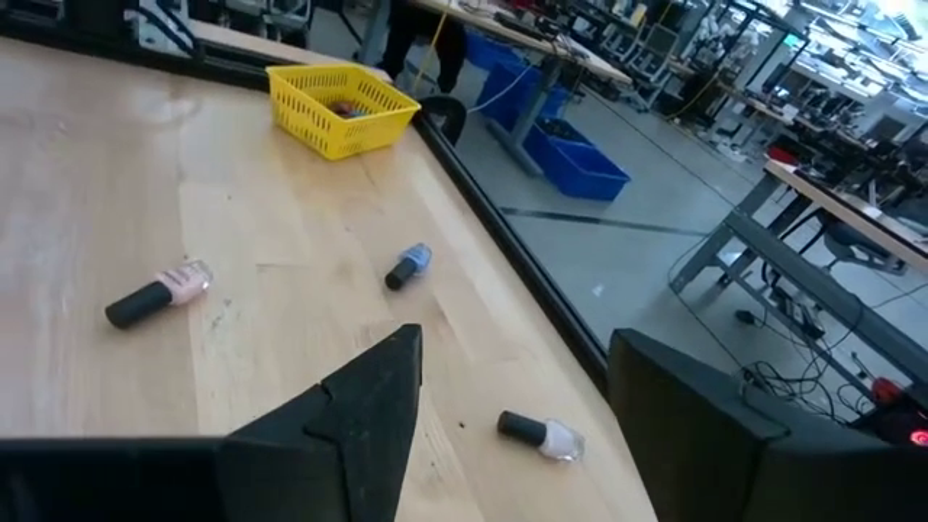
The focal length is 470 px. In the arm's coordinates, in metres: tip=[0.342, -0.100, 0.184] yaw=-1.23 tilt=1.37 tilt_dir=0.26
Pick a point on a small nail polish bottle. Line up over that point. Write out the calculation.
Small nail polish bottle: pixel (179, 283)
Going straight down, the gripper lands: below the picture
Offset right in the picture ≈ -0.142 m
Offset up in the picture ≈ 0.153 m
Picture right, in the arm's axes = (cos(yaw), sin(yaw)) = (cos(-1.23), sin(-1.23)) = (0.334, -0.942)
Picture up, in the arm's axes = (-sin(yaw), cos(yaw)) = (0.942, 0.334)
Move = offset right × picture right + offset up × picture up = -0.142 × (0.334, -0.942) + 0.153 × (0.942, 0.334) = (0.097, 0.185) m
Target = tip + move = (0.342, -0.100) + (0.097, 0.185) = (0.439, 0.085) m
Length of the move = √(0.097² + 0.185²) = 0.209 m
Lined up before the move (within 0.02 m)? 0.209 ≥ 0.02, so no
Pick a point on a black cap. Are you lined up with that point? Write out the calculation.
Black cap: pixel (516, 427)
Going straight down, the gripper lands: below the picture
Offset right in the picture ≈ 0.094 m
Offset up in the picture ≈ 0.126 m
Picture right, in the arm's axes = (cos(yaw), sin(yaw)) = (cos(-1.23), sin(-1.23)) = (0.334, -0.942)
Picture up, in the arm's axes = (-sin(yaw), cos(yaw)) = (0.942, 0.334)
Move = offset right × picture right + offset up × picture up = 0.094 × (0.334, -0.942) + 0.126 × (0.942, 0.334) = (0.150, -0.046) m
Target = tip + move = (0.342, -0.100) + (0.150, -0.046) = (0.492, -0.146) m
Length of the move = √(0.150² + (-0.046)²) = 0.157 m
Lined up (within 0.02 m)? 0.157 ≥ 0.02, so no
